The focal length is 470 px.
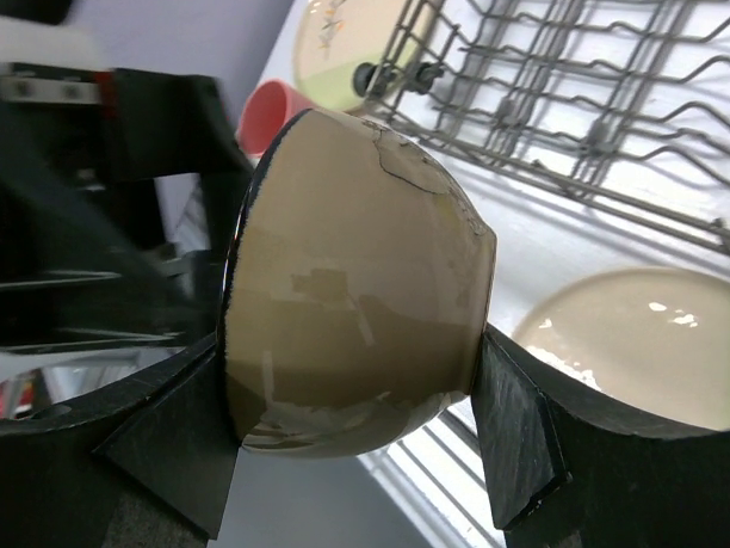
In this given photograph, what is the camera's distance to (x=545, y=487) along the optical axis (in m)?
0.074

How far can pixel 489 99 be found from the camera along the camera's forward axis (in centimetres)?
41.4

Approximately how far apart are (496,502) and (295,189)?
85 mm

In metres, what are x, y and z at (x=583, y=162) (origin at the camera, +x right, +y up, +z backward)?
(0.167, 0.085, -0.352)

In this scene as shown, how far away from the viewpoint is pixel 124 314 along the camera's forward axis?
0.160 m

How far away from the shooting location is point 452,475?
0.387 m

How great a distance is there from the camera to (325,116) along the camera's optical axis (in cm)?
12.8

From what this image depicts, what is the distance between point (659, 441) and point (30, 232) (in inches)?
7.36

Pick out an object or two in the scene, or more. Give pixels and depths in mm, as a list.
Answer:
- coral-pink cup (272, 112): 486 mm

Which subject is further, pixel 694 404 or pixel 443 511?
pixel 443 511

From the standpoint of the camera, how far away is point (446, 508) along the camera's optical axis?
15.20 inches

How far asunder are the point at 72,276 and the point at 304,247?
0.103 m

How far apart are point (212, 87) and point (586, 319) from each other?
0.286m

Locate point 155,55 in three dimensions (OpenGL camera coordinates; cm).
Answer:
(-27.0, 28.2, -60.5)

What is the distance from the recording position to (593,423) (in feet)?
0.219

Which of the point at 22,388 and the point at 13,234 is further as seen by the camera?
the point at 22,388

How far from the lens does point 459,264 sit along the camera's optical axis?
4.71 inches

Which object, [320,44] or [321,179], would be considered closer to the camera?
[321,179]
